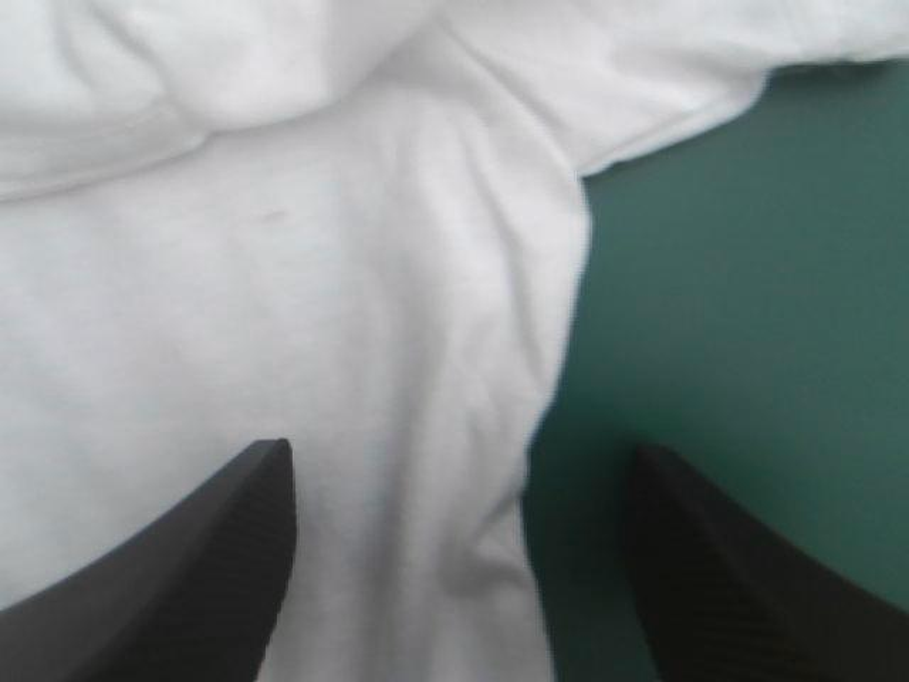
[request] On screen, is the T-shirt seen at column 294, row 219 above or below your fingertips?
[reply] above
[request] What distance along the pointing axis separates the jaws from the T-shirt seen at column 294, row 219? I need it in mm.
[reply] approx. 15 mm
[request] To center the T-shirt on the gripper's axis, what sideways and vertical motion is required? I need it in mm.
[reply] 29 mm to the left and 45 mm up
